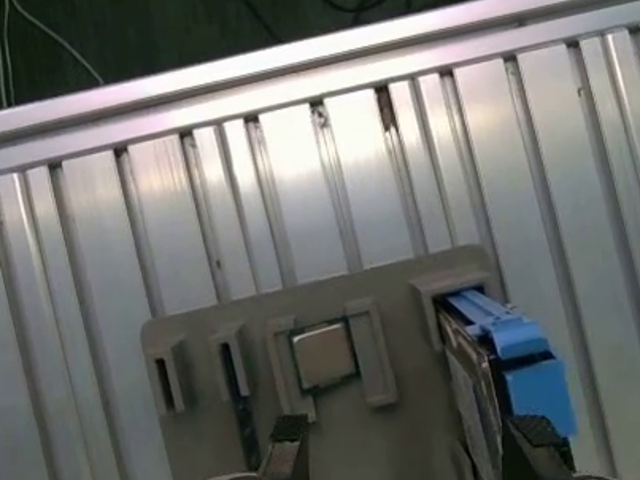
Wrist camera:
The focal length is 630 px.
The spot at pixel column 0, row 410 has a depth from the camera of 38.9 centimeters.
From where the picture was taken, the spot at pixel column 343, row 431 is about 37.1 centimeters away.
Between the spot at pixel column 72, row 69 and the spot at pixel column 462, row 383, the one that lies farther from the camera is the spot at pixel column 72, row 69.
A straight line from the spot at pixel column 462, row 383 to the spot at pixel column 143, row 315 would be 19.2 centimeters long.
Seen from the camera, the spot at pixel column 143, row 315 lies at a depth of 38.3 centimeters.
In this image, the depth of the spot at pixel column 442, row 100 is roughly 36.9 centimeters.
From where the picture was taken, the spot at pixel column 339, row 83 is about 37.2 centimeters away.
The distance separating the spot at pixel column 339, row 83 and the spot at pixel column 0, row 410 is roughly 27.7 centimeters.
